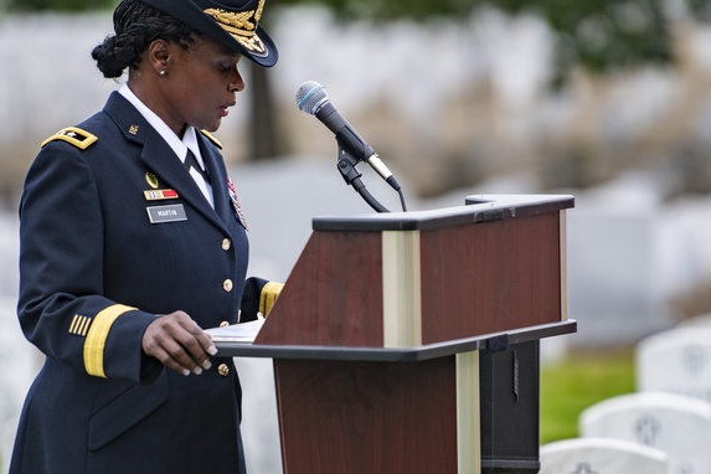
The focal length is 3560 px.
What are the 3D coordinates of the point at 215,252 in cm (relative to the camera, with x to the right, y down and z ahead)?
(-30, 3, 762)

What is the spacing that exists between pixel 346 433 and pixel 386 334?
0.57 metres

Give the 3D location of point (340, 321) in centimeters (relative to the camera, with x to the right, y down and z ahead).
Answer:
(-3, 15, 644)

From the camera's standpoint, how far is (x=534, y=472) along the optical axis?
7.74m

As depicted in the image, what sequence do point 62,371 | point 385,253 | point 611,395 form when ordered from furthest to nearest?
point 611,395
point 62,371
point 385,253

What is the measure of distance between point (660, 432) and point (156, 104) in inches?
297

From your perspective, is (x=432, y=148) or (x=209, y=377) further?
(x=432, y=148)

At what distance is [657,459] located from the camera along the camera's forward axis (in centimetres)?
1231

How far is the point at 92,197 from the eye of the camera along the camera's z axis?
7234 mm

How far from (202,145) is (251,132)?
39484mm

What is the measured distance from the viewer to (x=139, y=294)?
7.43 metres

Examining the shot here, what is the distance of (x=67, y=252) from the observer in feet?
23.5

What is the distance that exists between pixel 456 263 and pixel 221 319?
1092 mm

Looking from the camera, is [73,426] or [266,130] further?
[266,130]

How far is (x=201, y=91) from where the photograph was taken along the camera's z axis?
24.2 feet

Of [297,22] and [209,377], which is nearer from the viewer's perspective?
[209,377]

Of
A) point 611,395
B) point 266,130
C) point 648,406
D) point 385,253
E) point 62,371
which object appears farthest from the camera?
point 266,130

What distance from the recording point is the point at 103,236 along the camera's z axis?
24.0ft

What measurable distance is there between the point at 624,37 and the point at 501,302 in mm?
37444

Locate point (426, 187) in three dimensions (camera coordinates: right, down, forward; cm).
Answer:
(106, -74, 5370)

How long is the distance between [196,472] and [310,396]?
671 millimetres

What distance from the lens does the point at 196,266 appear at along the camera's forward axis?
24.7 ft

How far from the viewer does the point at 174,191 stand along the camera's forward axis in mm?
7526
